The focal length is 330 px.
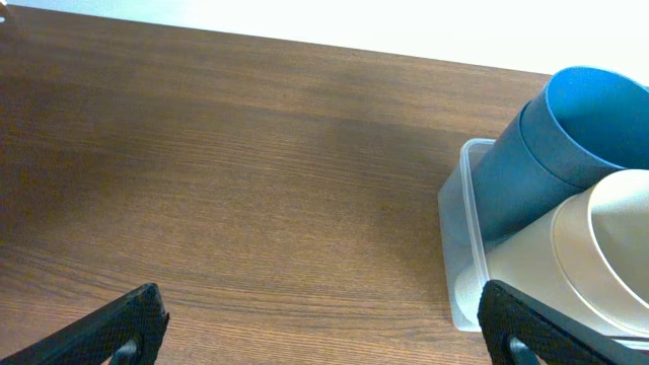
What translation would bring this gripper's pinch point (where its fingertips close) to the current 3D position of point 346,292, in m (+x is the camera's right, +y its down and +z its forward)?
(0.023, 0.082, 0.254)

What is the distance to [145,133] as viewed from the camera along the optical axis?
0.423 metres

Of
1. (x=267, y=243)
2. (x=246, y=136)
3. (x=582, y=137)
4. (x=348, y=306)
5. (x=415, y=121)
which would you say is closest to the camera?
(x=582, y=137)

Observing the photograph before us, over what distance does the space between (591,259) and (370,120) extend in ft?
1.049

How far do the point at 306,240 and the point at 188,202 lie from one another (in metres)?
0.146

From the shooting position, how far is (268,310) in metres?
0.334

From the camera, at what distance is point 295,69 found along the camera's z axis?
1.628 ft

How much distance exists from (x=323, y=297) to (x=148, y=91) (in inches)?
14.40

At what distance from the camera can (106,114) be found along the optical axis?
17.07 inches

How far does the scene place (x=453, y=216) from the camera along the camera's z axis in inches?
13.99

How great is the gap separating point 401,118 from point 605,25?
32.1 cm

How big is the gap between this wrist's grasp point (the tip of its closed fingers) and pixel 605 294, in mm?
179

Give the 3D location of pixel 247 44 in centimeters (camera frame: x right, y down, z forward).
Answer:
(-12.1, -21.8, 51.5)

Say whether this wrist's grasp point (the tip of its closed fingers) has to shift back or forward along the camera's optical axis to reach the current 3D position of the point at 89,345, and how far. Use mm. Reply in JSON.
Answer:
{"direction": "back", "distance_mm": 29}

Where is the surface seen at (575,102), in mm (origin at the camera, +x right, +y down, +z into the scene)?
(199, -64, 259)

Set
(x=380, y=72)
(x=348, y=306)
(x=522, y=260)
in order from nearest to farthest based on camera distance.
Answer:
(x=522, y=260) → (x=348, y=306) → (x=380, y=72)

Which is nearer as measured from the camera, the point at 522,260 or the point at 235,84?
the point at 522,260

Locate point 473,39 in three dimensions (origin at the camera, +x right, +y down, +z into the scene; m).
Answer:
(0.226, -0.220, 0.499)

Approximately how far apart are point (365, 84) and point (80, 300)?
0.436 metres

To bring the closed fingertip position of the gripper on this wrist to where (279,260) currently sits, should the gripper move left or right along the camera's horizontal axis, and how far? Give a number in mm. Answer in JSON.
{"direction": "left", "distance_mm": 49}

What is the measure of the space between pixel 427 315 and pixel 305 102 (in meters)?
0.312

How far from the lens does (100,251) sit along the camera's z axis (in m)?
0.348

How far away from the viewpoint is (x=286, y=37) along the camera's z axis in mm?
525

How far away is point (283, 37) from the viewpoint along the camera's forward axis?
0.525 m

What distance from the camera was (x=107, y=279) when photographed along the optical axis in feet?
1.101

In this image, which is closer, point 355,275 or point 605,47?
point 355,275

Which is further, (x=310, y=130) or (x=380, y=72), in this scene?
(x=380, y=72)
